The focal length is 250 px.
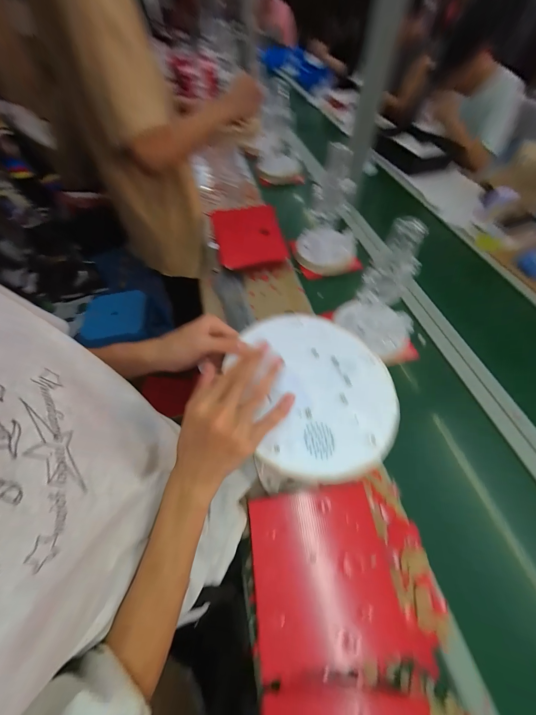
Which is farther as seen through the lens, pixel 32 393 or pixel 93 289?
pixel 93 289

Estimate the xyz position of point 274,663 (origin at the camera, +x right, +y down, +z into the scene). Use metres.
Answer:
(0.010, 0.443, 0.367)

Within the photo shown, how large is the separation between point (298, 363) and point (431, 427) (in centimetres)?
72.6

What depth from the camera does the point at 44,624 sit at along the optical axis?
0.512 ft

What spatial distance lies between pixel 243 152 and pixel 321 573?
1900 millimetres

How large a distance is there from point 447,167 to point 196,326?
5.063 feet

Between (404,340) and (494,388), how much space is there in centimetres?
27.2

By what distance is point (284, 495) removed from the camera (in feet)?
1.627

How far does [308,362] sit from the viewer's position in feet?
1.082

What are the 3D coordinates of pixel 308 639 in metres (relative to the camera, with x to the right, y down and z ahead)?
(0.060, 0.420, 0.378)

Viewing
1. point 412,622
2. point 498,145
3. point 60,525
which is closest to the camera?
point 60,525

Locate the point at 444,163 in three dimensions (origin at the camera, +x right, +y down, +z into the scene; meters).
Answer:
(0.826, -0.906, 1.183)

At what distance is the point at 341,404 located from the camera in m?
0.302

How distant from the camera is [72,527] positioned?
17.2 cm

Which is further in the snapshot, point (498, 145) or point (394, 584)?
point (498, 145)

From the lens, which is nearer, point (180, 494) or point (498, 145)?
point (180, 494)

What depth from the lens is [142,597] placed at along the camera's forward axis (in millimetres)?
241

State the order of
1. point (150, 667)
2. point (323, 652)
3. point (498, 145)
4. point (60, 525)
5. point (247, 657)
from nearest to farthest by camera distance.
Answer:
point (60, 525) → point (150, 667) → point (323, 652) → point (247, 657) → point (498, 145)

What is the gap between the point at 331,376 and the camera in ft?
1.055

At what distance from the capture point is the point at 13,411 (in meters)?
0.168

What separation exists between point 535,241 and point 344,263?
0.704 meters

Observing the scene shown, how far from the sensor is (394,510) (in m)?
0.514

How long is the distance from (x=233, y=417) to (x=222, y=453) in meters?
0.038
